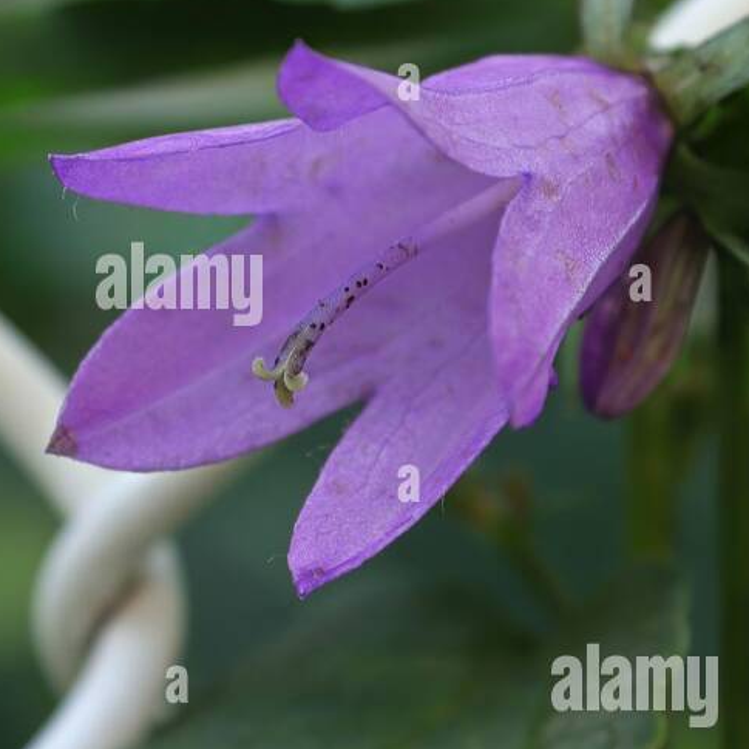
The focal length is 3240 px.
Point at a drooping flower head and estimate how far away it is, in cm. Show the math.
Position in the image: (399, 267)
Edge pixels: (67, 454), (663, 111)
Apparent size = √((663 - 67)² + (454 - 111)²) = 688 px
Actual size ≈ 2.9 cm
Distance from the camera = focal length · actual size / apparent size = 3240 · 2.9 / 688 = 13.7 cm
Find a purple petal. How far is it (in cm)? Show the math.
Position in the image: (212, 354)
Edge pixels: (71, 454), (485, 186)
Apparent size = √((485 - 71)² + (454 - 186)²) = 493 px
Actual size ≈ 2.1 cm
Distance from the camera = focal length · actual size / apparent size = 3240 · 2.1 / 493 = 13.8 cm
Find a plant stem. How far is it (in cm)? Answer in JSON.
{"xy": [734, 562], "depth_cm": 15.6}
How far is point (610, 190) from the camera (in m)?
0.134
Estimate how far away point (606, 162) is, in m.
0.135
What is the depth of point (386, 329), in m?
0.140
